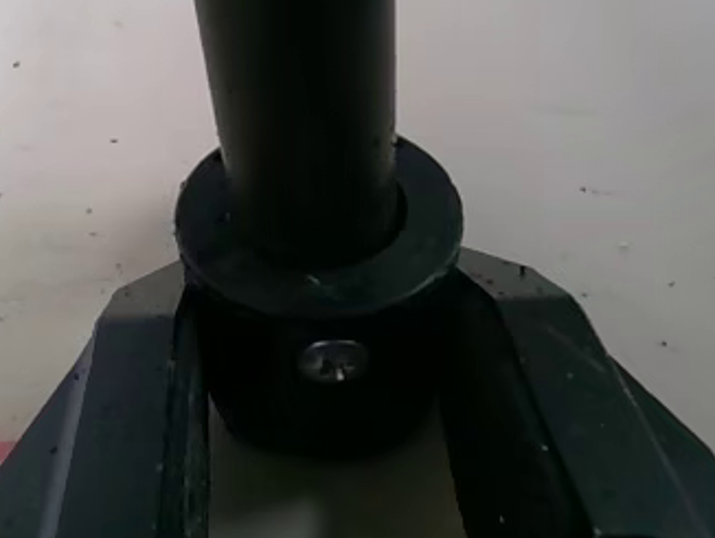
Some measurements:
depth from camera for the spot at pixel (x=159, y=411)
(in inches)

Approximately 2.6 inches.

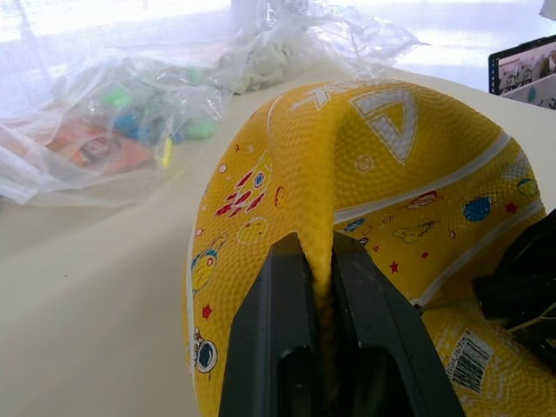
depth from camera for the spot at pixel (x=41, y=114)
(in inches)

Approximately 15.6 inches.

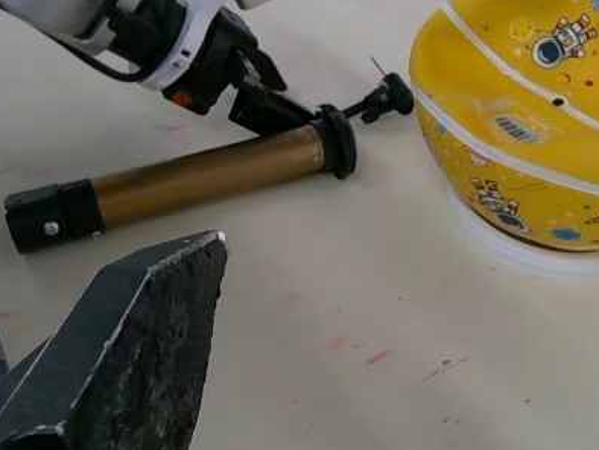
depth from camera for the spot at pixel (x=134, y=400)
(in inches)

Approximately 2.7 inches.

